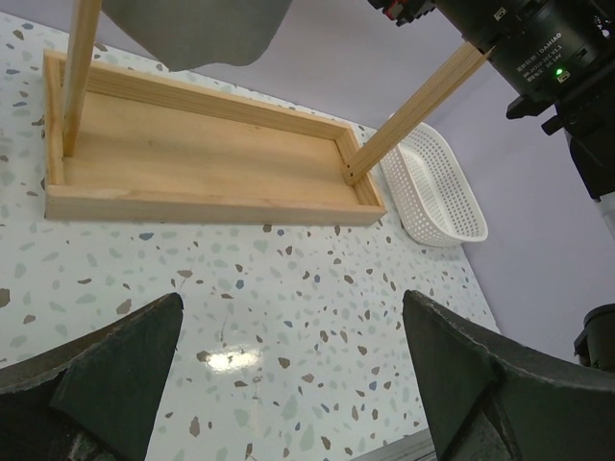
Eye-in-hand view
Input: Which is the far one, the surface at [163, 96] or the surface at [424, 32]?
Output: the surface at [424, 32]
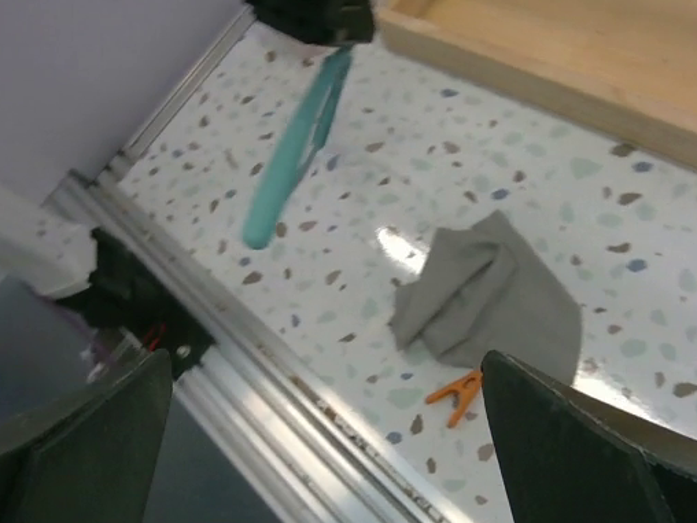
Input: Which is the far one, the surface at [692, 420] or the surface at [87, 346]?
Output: the surface at [87, 346]
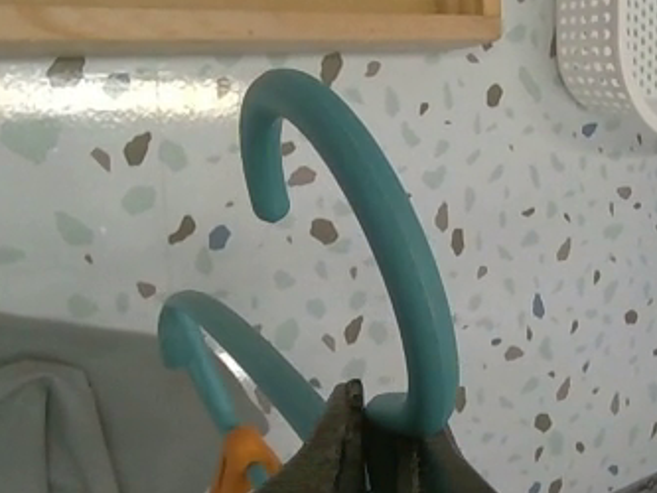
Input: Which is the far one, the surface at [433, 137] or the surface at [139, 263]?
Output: the surface at [433, 137]
